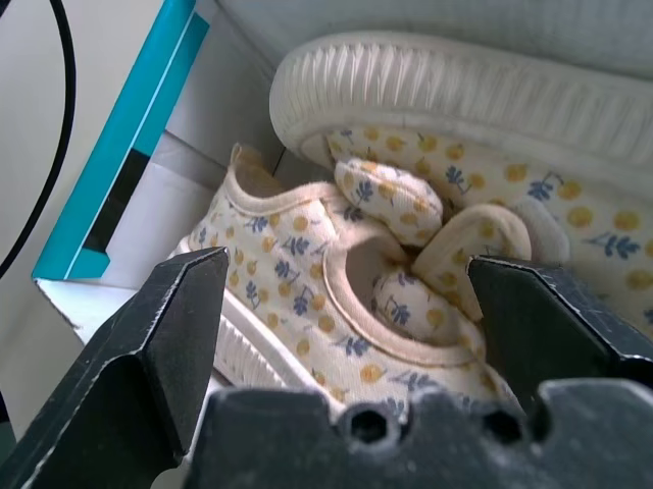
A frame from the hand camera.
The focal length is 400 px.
If I'm looking through this camera, how far away is pixel column 385, row 365? 103 millimeters
What's the range from the camera to pixel column 497, row 316? 89 millimeters
What's the camera depth reading for pixel column 196, row 392? 73 millimeters
